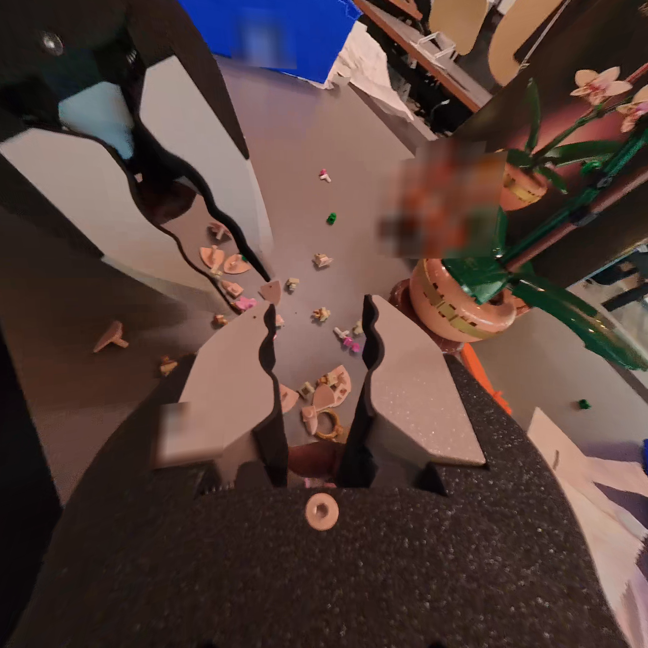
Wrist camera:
<question>How far away does the spot at pixel (x=57, y=610) sit from the point where this was shot in centimetres? Answer in a sentence.</question>
<answer>The spot at pixel (x=57, y=610) sits about 4.1cm away.</answer>
<question>Estimate the distance between the camera and the spot at pixel (x=47, y=92). I need it in centimetres. Answer in a sentence.</question>
<answer>The spot at pixel (x=47, y=92) sits about 9.2cm away.</answer>
<question>what's the gap in depth from the spot at pixel (x=424, y=348) to the spot at pixel (x=626, y=281)
I need it in centimetres. Tell me briefly.</question>
<answer>Something like 259.9cm.</answer>
<question>Compare the depth of the spot at pixel (x=459, y=61) and the spot at pixel (x=355, y=264); which is closer to the camera? Answer in a sentence.</question>
<answer>It's the spot at pixel (x=355, y=264).</answer>
<question>Range to the spot at pixel (x=364, y=87) in centimetres? Answer in a sentence.</question>
<answer>I'd estimate 57.0cm.</answer>
